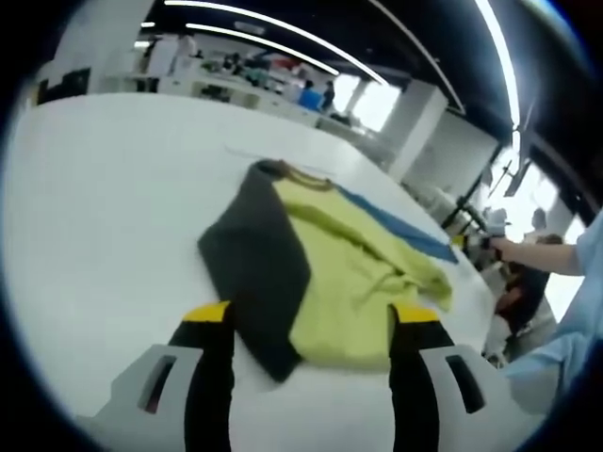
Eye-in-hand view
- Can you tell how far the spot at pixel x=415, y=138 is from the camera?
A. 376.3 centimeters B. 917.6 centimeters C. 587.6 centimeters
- A.
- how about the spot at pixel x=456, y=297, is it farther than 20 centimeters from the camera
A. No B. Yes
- B.
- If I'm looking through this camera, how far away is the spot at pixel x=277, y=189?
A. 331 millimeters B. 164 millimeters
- A.
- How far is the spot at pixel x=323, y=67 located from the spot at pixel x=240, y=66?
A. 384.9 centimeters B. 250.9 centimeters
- B.
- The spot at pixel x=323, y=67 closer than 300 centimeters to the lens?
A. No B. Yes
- A.
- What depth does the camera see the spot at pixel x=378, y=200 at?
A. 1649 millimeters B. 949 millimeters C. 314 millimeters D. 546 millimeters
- D.
